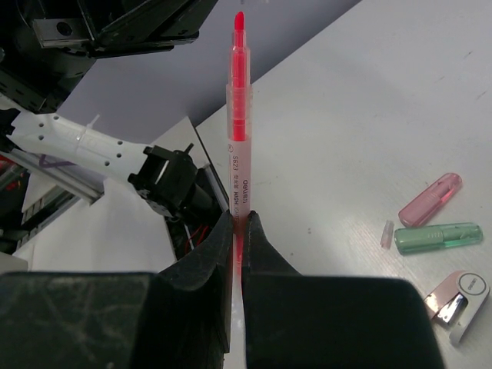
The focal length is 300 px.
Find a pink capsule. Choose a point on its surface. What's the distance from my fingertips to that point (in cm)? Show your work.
Where the fingertips would meet: at (240, 221), depth ≈ 14.9 cm
Pink capsule: at (420, 209), depth ≈ 35.1 cm
Ahead = object depth − fingertip depth = 35.1 − 14.9 = 20.2 cm
Right of the fingertips ≈ 20.3 cm
Down from the fingertips ≈ 1.3 cm
Total distance = √(ahead² + right² + down²) = √(20.2² + 20.3² + 1.3²) = 28.7 cm
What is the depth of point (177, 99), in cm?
69.3
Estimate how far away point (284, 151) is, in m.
0.524
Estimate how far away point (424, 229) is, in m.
0.337
